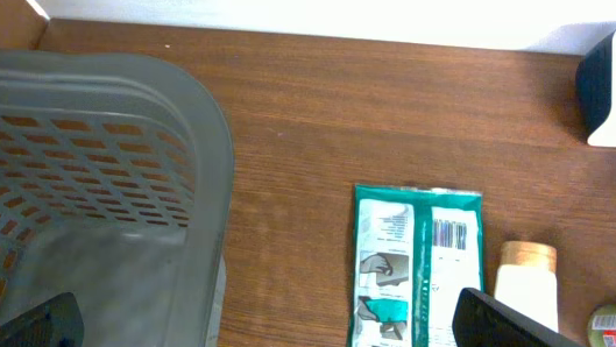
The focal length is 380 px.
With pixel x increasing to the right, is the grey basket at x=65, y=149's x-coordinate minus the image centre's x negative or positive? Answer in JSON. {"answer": "negative"}
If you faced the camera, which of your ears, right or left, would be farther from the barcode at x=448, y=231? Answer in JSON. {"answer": "right"}
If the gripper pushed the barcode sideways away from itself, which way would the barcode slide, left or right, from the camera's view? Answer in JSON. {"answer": "right"}
